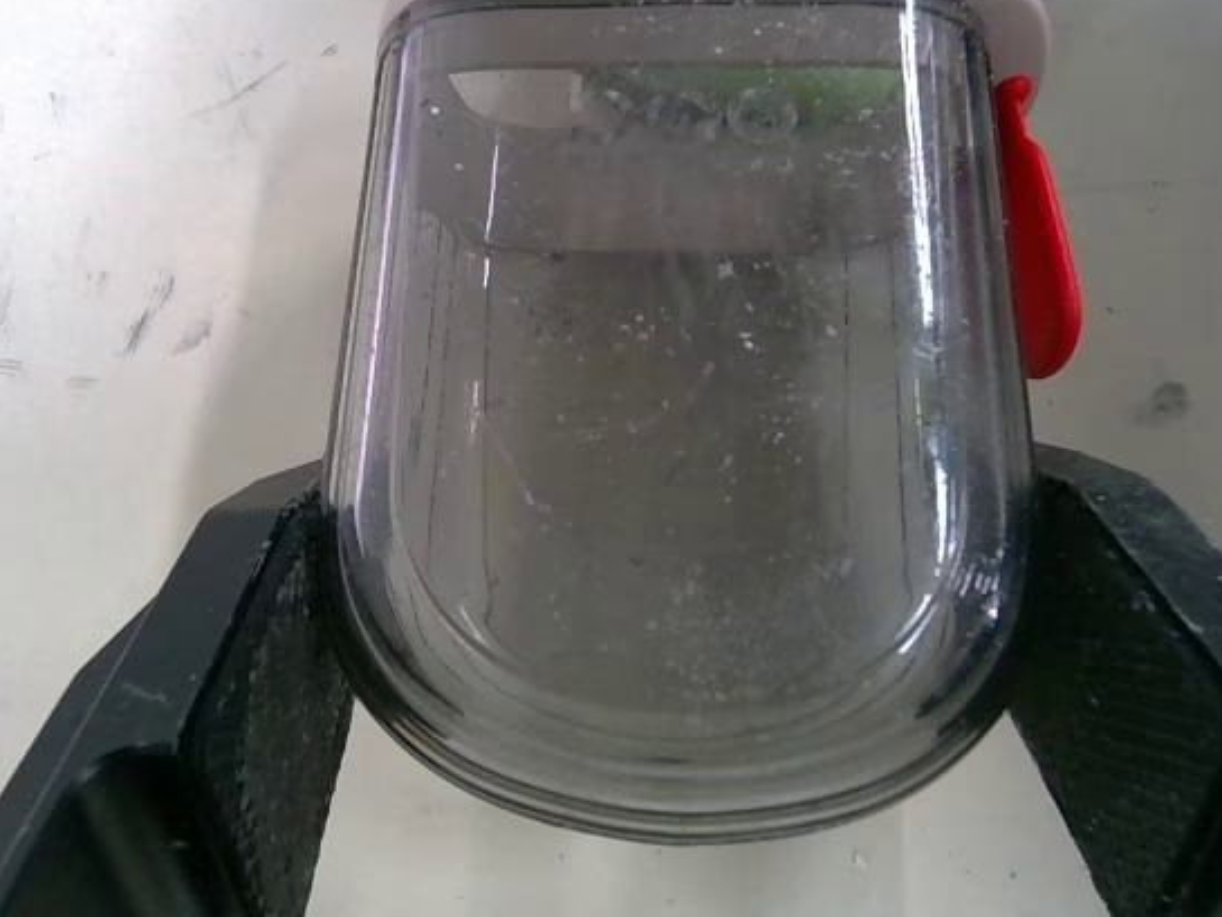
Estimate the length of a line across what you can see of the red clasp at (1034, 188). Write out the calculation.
Physical span ≈ 3.3 cm
Endpoints: (1021, 76), (1057, 372)
Span in the image = √((1057 − 1021)² + (372 − 76)²) = 298 px
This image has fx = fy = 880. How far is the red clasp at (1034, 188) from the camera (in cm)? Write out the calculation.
Depth = focal length × physical span ÷ span in the image = 880 × 3.3 ÷ 298 = 9.7 cm
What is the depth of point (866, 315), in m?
0.081
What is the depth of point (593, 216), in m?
0.087
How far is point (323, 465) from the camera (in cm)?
8.8
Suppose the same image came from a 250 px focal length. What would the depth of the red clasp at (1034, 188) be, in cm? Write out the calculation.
Depth = focal length × physical span ÷ span in the image = 250 × 3.3 ÷ 298 = 2.8 cm
